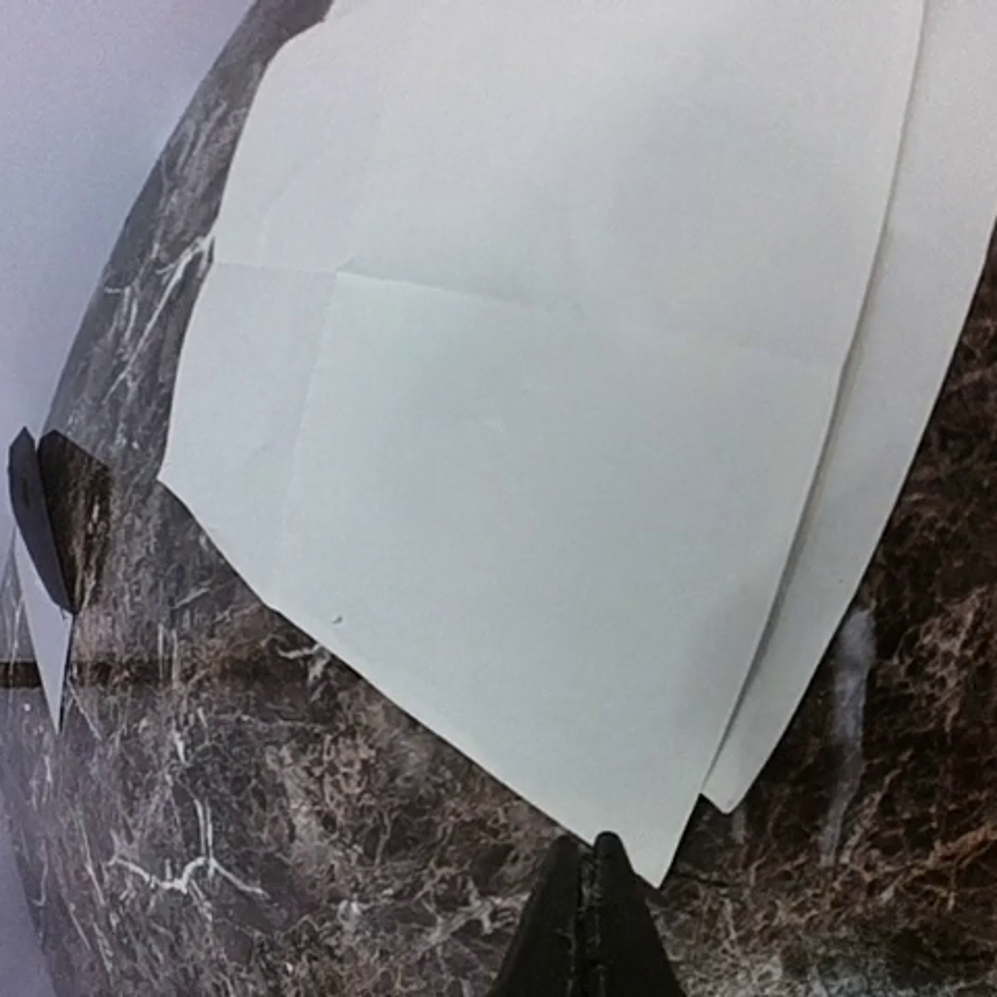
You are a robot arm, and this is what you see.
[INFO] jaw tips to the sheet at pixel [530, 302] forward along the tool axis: 0.08 m
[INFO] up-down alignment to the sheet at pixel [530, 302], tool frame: 0.06 m up
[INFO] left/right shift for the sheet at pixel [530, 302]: 0.01 m left
